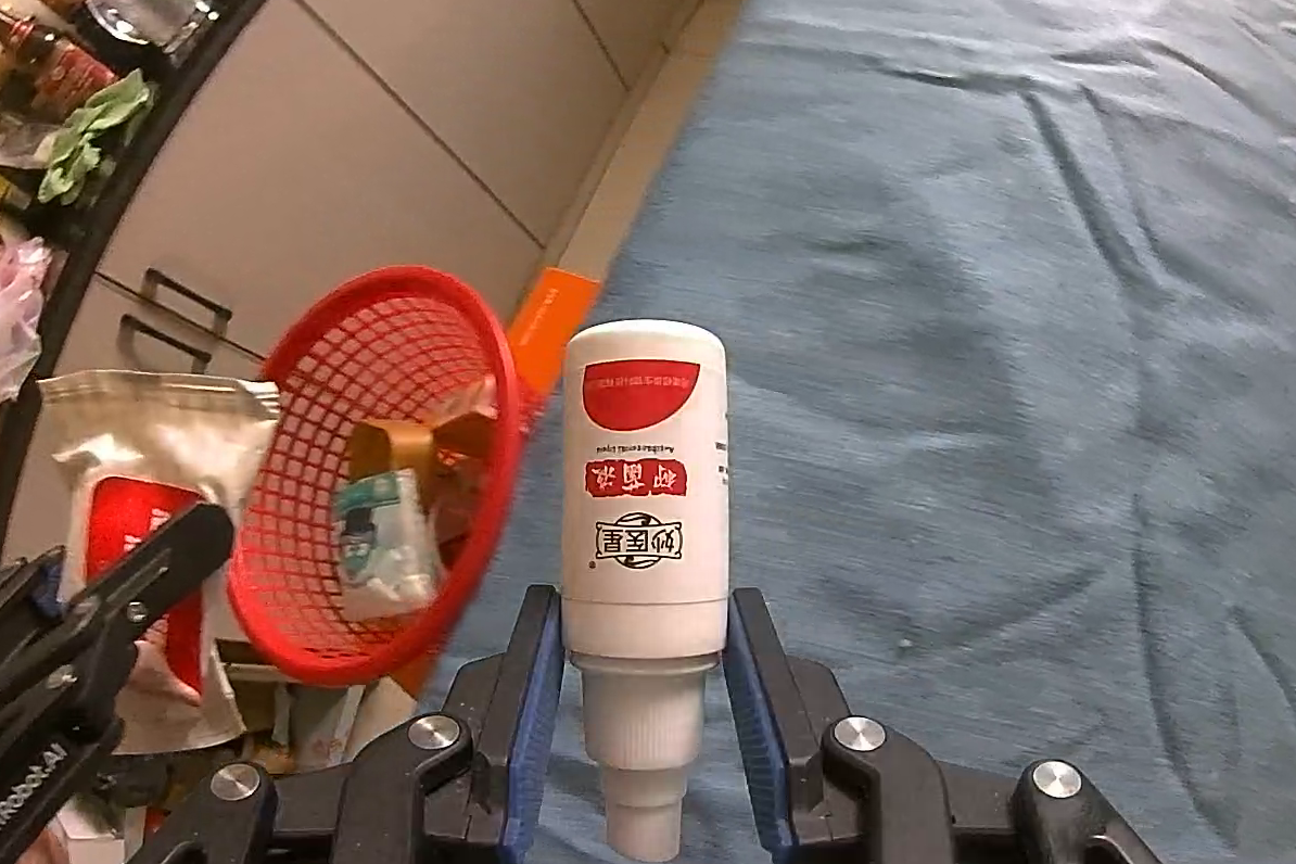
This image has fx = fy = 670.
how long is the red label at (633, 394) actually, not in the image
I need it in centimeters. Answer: I'd say 1.8 cm.
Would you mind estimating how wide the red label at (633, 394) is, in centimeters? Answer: Approximately 1.2 cm.
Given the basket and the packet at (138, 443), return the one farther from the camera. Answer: the basket
